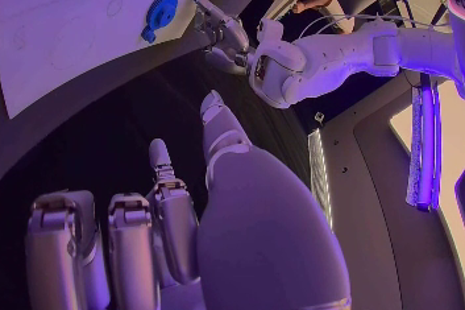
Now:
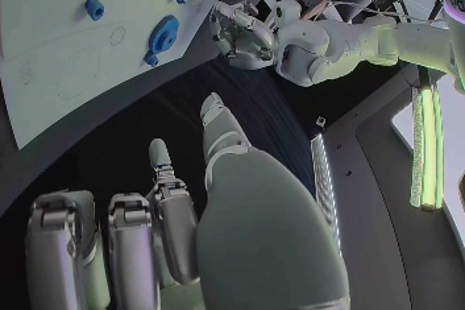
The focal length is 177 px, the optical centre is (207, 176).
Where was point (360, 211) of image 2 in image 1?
[354, 208]
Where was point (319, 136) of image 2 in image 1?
[317, 131]
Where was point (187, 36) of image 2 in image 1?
[187, 15]
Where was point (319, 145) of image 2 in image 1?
[316, 141]
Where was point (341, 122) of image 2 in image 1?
[340, 118]
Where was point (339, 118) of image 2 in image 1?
[337, 114]
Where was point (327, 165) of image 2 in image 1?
[323, 161]
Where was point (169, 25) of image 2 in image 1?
[168, 1]
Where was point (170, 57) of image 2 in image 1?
[168, 35]
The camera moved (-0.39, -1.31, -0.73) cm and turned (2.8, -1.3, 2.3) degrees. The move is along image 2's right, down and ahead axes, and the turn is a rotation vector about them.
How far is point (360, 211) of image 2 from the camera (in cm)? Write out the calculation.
Match in image 1: (354, 208)
Lens distortion: too large to triangulate
Estimated depth ≈ 118.9 cm
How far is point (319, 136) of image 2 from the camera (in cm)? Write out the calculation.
Match in image 1: (317, 131)
Lens distortion: too large to triangulate
Estimated depth ≈ 240.4 cm
